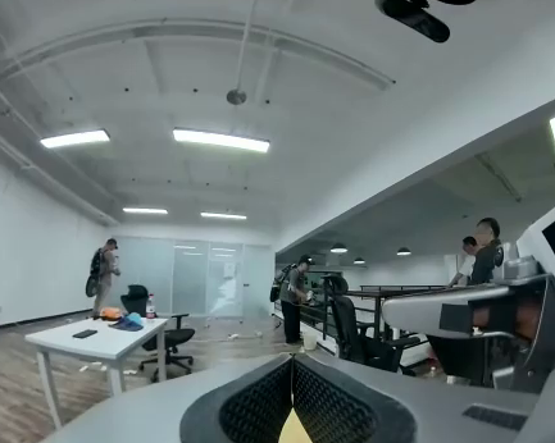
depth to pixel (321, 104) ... 278.8 centimeters
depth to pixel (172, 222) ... 592.8 centimeters
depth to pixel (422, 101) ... 160.1 centimeters
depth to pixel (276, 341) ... 317.1 centimeters
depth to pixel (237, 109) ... 298.7 centimeters
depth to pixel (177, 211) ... 605.6 centimeters
